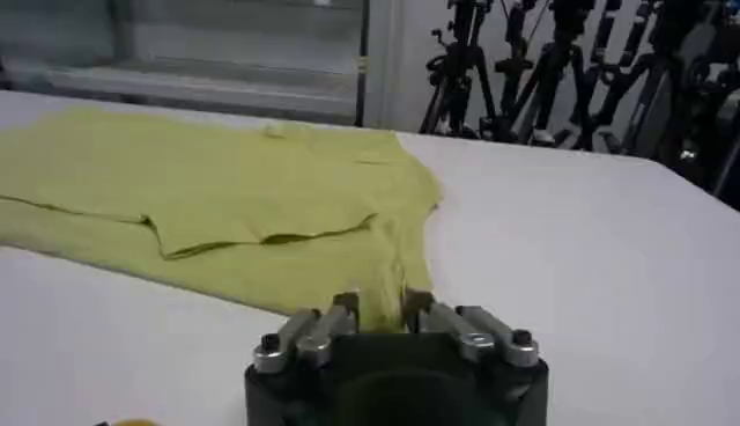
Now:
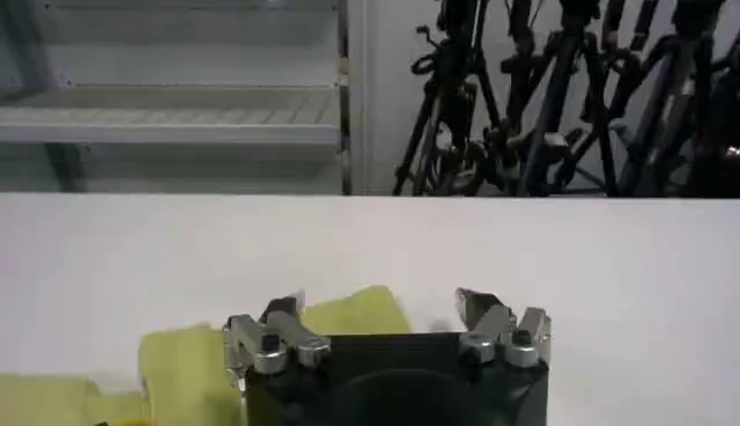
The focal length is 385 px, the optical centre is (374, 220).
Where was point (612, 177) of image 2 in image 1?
hidden
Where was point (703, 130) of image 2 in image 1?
[667, 135]
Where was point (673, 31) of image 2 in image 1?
[651, 51]
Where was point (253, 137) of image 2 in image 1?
[289, 104]
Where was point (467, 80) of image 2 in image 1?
[465, 74]
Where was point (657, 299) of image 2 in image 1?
[513, 183]
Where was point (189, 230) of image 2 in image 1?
[243, 131]
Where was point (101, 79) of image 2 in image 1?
[172, 53]
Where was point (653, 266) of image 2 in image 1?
[524, 173]
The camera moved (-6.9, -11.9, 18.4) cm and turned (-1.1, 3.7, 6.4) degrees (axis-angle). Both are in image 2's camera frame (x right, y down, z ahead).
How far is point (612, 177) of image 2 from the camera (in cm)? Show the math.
In image 1: hidden, so can't triangulate
Estimated depth ≈ 102.5 cm
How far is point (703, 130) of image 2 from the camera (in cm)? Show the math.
In image 1: (667, 135)
Lens distortion: small
With the camera's turn undone = (667, 135) rotated by (1.1, -3.7, -6.4) degrees = (620, 102)
Shift in x = 620 − 703 = -83 px
Pixels from centre = 620 − 374 = 246 px
Depth = (focal length × move right − pixels from centre × move ahead) / shift = (385 × (-6.9) − 246 × 18.4) / (-83) = (-2656.5 − 4526.4) / (-83) = -7182.9 / (-83) = 86.5 cm
